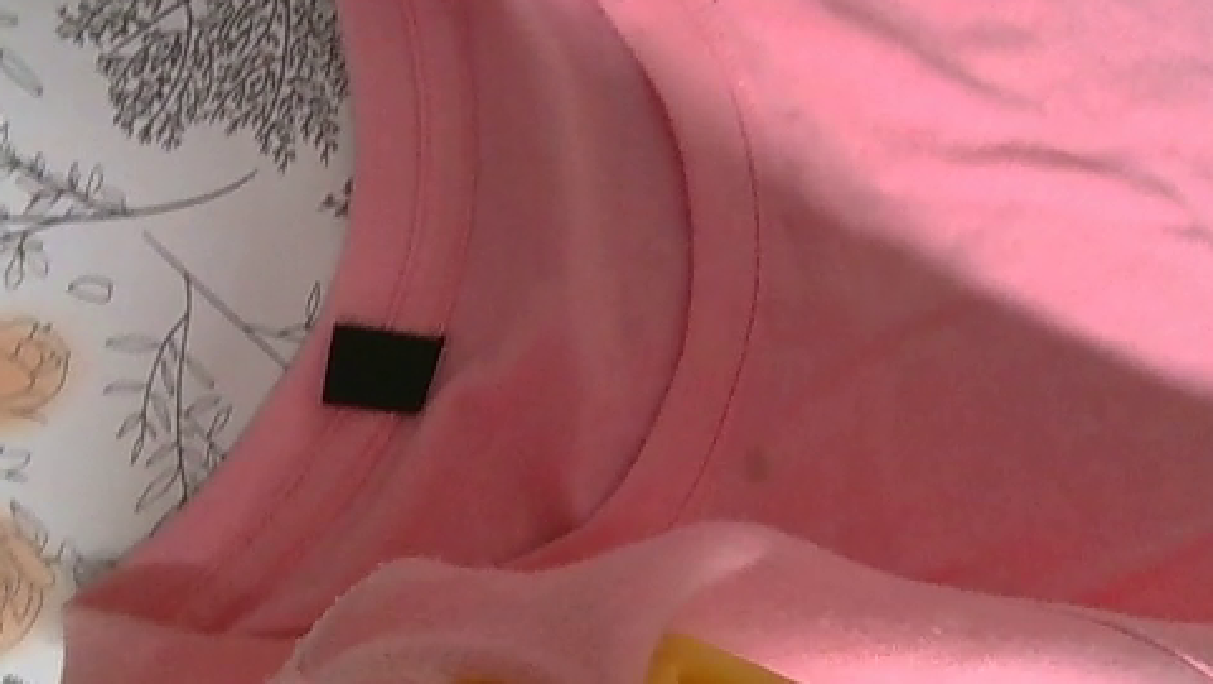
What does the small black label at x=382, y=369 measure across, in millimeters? 20mm
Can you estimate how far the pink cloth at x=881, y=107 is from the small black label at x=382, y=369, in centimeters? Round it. 12cm
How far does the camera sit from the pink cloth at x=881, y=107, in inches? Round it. 9in
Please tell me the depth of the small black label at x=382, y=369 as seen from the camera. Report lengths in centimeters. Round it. 19cm
